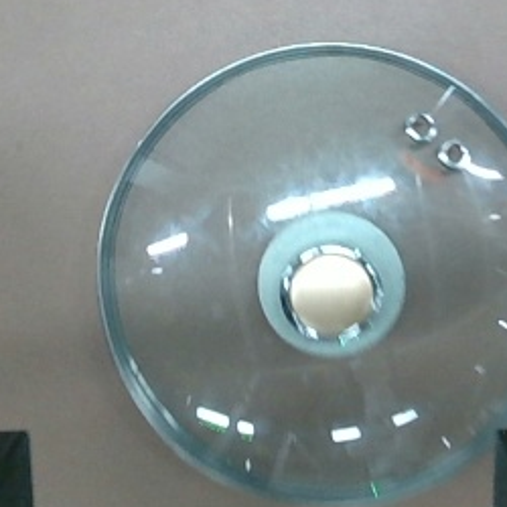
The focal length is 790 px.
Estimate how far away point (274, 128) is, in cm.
41.1
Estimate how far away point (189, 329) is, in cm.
41.2
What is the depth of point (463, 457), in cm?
41.0
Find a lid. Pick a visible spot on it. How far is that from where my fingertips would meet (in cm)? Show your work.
Where the fingertips would meet: pixel (265, 448), depth: about 16.4 cm
Lid: pixel (331, 272), depth: about 37.4 cm
Ahead = object depth - fingertip depth = 37.4 - 16.4 = 21.0 cm
Right of the fingertips: about 1.8 cm
Down from the fingertips: about -0.4 cm
Total distance = sqrt(ahead^2 + right^2 + down^2) = sqrt(21.0^2 + 1.8^2 + (-0.4)^2) = 21.1 cm
